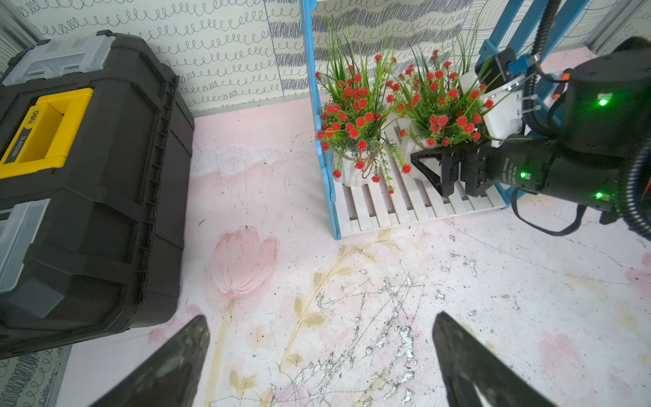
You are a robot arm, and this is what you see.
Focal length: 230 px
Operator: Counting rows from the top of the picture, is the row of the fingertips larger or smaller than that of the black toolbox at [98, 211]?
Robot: larger
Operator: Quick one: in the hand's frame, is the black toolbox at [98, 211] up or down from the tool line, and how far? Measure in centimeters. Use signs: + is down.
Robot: 2.9
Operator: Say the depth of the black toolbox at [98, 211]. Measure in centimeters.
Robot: 23.5
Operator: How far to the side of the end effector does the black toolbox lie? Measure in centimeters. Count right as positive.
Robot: -23.1
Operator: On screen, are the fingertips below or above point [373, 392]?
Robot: above
